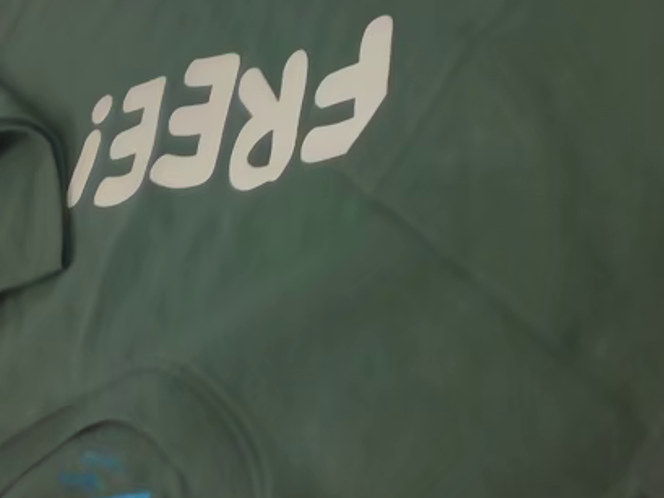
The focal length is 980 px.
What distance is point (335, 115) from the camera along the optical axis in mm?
302

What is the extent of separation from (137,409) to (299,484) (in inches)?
3.06

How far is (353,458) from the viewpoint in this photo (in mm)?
254

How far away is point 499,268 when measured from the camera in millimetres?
243

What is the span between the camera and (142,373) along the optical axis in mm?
322

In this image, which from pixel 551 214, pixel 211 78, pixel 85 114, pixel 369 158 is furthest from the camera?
pixel 85 114

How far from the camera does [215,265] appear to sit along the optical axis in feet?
1.030

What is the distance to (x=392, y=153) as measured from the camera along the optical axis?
281 mm

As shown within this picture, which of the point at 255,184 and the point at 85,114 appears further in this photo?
the point at 85,114

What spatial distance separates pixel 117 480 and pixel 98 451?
0.016m

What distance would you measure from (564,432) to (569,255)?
4.1 centimetres

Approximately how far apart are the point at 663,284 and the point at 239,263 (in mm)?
135

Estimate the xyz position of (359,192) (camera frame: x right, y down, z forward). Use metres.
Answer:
(0.008, -0.016, 0.283)

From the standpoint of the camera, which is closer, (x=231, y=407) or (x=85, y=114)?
(x=231, y=407)

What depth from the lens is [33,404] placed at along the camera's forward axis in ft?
1.188

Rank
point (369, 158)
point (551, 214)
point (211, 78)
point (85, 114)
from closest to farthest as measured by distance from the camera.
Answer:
point (551, 214)
point (369, 158)
point (211, 78)
point (85, 114)

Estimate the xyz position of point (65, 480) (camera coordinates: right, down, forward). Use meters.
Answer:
(-0.089, 0.078, 0.329)

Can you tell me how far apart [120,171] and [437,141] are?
153 millimetres

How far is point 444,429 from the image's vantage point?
239 mm

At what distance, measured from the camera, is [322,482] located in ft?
0.845

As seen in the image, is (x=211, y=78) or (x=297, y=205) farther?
(x=211, y=78)

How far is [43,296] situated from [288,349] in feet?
0.485

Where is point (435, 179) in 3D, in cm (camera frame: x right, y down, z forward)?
(2.8, -1.9, 26.6)
